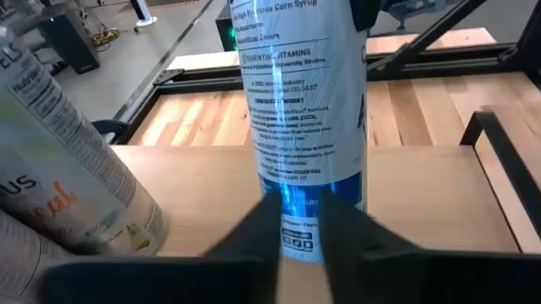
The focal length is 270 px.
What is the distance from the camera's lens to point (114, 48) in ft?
11.048

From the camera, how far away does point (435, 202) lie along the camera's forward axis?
18.8cm

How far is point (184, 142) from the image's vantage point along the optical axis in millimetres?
511

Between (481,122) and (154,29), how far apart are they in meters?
4.138

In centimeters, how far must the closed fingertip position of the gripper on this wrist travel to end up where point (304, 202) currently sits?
1.7

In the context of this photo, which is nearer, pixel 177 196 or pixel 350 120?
pixel 350 120

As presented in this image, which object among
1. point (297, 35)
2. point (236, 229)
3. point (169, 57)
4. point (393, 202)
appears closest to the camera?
point (236, 229)

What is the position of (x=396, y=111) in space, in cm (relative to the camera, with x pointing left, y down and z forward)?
(-21.3, -7.5, 46.9)

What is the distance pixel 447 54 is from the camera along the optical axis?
52.2cm

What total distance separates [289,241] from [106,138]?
514 mm

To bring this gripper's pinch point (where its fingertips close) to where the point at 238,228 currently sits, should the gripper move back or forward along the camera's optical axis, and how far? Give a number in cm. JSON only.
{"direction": "back", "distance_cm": 3.9}

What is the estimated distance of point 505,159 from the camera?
16.1 cm

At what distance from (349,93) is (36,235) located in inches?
5.99

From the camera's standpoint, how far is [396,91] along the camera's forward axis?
0.505 m

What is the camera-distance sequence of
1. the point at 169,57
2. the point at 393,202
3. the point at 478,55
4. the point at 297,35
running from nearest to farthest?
the point at 297,35, the point at 393,202, the point at 478,55, the point at 169,57

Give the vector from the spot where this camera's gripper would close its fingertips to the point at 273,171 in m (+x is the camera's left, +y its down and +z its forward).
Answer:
(0.010, -0.011, 0.018)

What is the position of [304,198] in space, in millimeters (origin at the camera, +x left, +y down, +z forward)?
(-15, 20, 125)

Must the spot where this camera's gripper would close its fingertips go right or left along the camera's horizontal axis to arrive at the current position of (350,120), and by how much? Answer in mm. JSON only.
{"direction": "right", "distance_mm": 23}

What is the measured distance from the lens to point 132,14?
4132 millimetres

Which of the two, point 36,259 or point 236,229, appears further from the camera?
point 36,259

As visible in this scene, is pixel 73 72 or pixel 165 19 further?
pixel 165 19

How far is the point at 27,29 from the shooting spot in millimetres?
2871

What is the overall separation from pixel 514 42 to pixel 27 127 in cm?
68.7

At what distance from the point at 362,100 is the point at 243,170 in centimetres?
14.2

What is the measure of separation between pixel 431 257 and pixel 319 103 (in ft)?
0.264

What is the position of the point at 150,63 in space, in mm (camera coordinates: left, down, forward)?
(1296, -962, 2890)

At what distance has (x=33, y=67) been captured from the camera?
0.116 m
